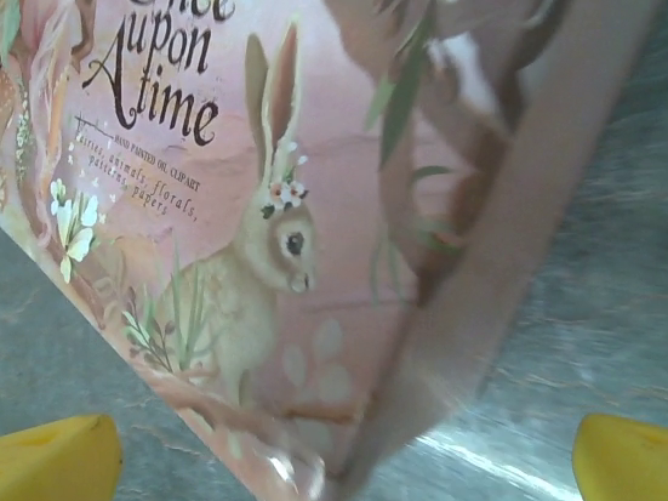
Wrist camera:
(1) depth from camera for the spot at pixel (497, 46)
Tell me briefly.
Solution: Roughly 7.2 centimeters.
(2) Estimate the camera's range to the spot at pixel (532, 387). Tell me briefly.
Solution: About 14.8 centimeters.
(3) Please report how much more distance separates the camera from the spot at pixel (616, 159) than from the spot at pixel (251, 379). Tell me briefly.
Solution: by 3.1 centimeters
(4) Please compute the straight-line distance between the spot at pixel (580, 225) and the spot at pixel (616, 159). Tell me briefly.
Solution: The distance is about 2.1 centimeters.
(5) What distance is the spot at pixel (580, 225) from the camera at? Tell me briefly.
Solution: I'd say 14.0 centimeters.
